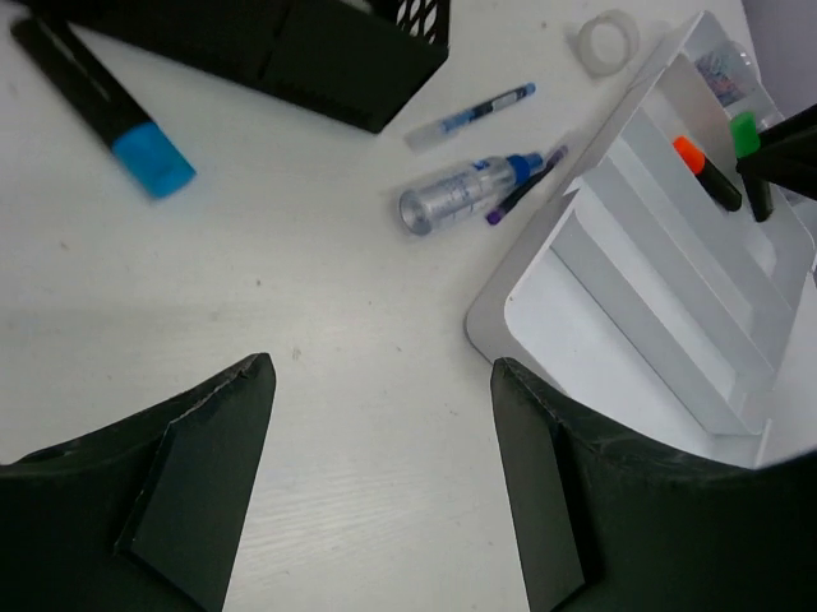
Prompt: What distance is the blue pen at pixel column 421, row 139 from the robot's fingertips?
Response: about 24.8 cm

